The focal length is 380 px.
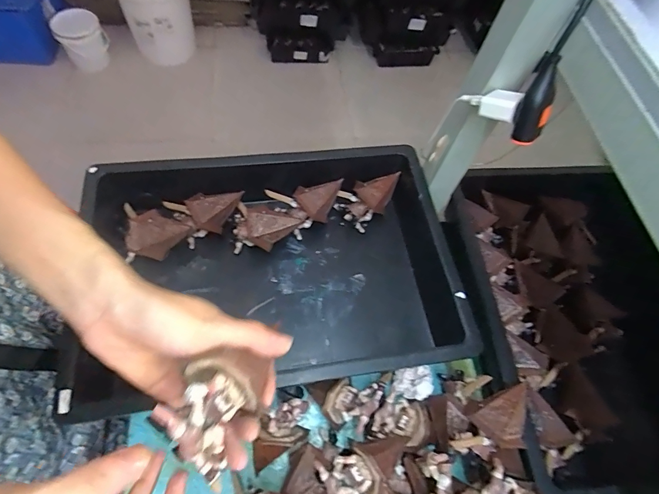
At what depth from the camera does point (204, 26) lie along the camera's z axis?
1717mm

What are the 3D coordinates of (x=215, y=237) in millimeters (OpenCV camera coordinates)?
(-165, -13, 554)

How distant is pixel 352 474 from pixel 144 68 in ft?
6.230

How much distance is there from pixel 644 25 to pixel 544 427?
1.352ft

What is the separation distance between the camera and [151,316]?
0.234 meters

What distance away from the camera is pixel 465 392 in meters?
0.456

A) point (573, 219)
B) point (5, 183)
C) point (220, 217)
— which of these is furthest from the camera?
point (573, 219)

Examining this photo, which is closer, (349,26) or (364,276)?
(364,276)

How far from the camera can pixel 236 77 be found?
1768 mm

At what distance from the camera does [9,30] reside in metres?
1.382

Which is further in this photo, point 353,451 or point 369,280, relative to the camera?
point 369,280

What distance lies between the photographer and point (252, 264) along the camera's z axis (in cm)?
55.3

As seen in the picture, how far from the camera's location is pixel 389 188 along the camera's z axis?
22.66 inches

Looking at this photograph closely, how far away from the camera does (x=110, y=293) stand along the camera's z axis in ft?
0.774

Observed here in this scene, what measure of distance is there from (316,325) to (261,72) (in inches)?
61.42

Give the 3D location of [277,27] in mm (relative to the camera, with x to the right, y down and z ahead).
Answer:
(-229, -968, 1682)

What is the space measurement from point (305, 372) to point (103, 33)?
1.714 meters

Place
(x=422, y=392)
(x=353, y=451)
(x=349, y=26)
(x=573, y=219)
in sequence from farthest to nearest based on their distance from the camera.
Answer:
(x=349, y=26), (x=573, y=219), (x=422, y=392), (x=353, y=451)

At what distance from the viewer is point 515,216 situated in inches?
24.02

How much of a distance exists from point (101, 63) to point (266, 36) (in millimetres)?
683

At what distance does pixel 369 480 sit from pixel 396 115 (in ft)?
5.275

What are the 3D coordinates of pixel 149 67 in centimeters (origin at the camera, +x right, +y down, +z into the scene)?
(-81.7, -81.4, 173.5)

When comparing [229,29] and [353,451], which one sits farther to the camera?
[229,29]
